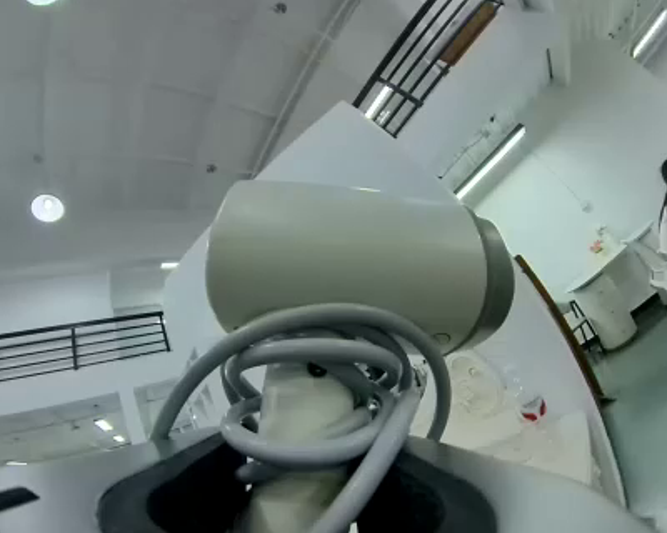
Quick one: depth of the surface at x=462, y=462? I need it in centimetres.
~6.3 centimetres

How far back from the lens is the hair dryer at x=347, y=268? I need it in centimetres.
~10.0 centimetres

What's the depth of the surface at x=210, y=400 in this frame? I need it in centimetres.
~142.9 centimetres

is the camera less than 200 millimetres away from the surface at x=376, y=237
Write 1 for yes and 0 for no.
1

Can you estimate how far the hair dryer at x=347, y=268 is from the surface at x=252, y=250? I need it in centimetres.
~3.8 centimetres

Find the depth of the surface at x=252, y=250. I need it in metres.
~0.096 metres

